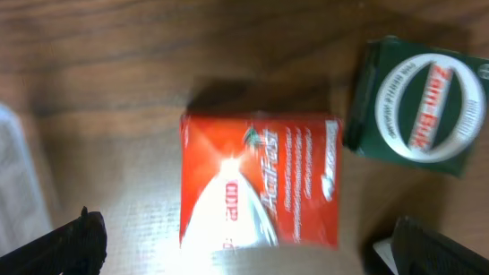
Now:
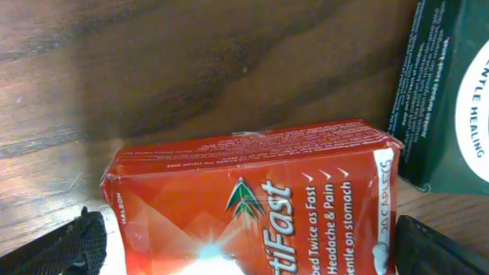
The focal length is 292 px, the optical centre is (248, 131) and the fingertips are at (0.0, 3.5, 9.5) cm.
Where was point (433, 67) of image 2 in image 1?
[367, 83]
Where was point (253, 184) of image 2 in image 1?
[258, 128]
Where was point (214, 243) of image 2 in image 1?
[233, 160]
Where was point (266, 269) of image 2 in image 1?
[260, 180]
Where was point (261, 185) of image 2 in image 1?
[262, 130]
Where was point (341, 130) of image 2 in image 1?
[314, 116]
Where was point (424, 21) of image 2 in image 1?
[368, 58]
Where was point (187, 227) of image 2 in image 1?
[220, 149]
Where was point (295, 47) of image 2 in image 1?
[294, 66]
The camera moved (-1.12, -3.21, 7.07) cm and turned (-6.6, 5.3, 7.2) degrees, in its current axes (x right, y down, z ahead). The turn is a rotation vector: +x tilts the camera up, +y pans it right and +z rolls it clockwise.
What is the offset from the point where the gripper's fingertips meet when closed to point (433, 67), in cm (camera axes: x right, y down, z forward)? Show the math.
Match in image 1: (367, 83)
Lens distortion: small
Corrected for the turn = (367, 83) rotated by (6.6, -5.3, -7.2) degrees = (331, 37)
Disparity in x = 331 - 433 = -102 px
Pixels from centre = 331 - 248 = 83 px
Depth = (focal length · move right - pixels from centre · move ahead) / disparity = (292 · (-1.12) - 83 · 7.07) / (-102) = (-327.04 - 586.81) / (-102) = -913.85 / (-102) = 9.0 cm
Right of the camera = (x - centre x) · depth / focal length = (433 - 248) · 9.0 / 292 = 5.7 cm
Down from the camera = (y - centre y) · depth / focal length = (67 - 131) · 9.0 / 292 = -2.0 cm
Offset = (right, down, depth) - fingertips = (5.7, -2.0, 9.0) - (0.0, 3.5, 9.5) = (5.7, -5.5, -0.5) cm
Between the fingers? no
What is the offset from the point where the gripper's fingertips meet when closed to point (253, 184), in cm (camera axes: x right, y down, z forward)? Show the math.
Match in image 1: (258, 128)
Lens distortion: small
Corrected for the turn = (258, 128) rotated by (6.6, -5.3, -7.2) degrees = (228, 95)
Disparity in y = 95 - 184 = -89 px
Pixels from centre = 95 - 131 = -36 px
Depth = (focal length · move down - pixels from centre · move ahead) / disparity = (292 · (-3.21) - (-36) · 7.07) / (-89) = (-937.32 - (-254.52)) / (-89) = -682.8 / (-89) = 7.7 cm
Right of the camera = (x - centre x) · depth / focal length = (253 - 248) · 7.7 / 292 = 0.1 cm
Down from the camera = (y - centre y) · depth / focal length = (184 - 131) · 7.7 / 292 = 1.4 cm
Offset = (right, down, depth) - fingertips = (0.1, 1.4, 7.7) - (0.0, 3.5, 9.5) = (0.1, -2.1, -1.8) cm
Between the fingers? no
